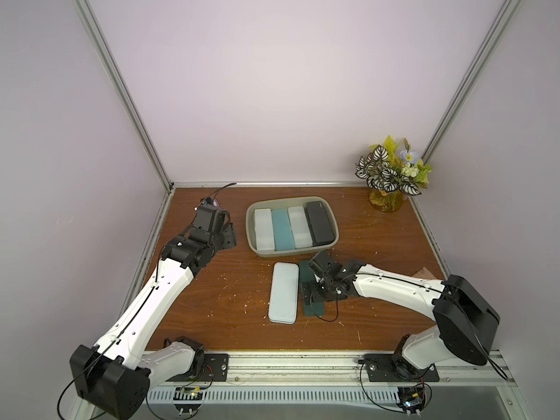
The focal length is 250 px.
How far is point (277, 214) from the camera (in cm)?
109.5
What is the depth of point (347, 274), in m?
0.62
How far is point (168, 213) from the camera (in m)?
1.14
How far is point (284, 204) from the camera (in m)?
1.11
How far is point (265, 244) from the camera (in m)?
0.96
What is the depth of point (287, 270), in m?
0.92
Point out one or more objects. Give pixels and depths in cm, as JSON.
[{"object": "dark grey pencil case", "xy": [321, 230], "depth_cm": 101.0}, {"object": "grey-green plastic storage box", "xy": [299, 224], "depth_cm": 105.6}, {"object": "teal ribbed pencil case", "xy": [283, 234], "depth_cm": 103.5}, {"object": "pale blue white pencil case", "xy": [284, 279], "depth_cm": 90.3}]
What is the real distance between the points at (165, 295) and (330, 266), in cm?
41.2
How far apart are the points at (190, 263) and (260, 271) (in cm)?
48.3
